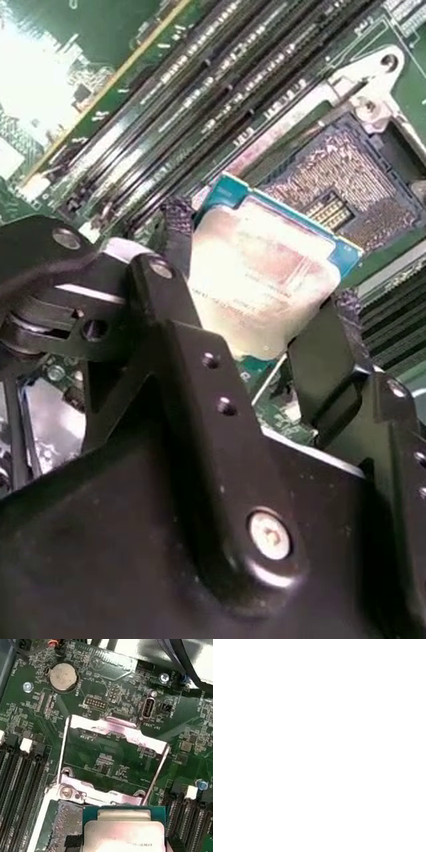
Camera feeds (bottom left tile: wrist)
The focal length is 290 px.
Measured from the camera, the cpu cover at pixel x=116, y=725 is 8.2 inches away.
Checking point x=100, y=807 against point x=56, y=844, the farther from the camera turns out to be point x=56, y=844.
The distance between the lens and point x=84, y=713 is 8.3 inches.
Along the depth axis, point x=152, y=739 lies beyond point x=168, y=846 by 2.6 inches.
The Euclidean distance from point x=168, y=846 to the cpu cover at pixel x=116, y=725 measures 3.7 inches.
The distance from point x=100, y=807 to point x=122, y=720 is 3.0 inches.
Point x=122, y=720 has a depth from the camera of 8.3 inches.
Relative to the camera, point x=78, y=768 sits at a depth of 8.3 inches.
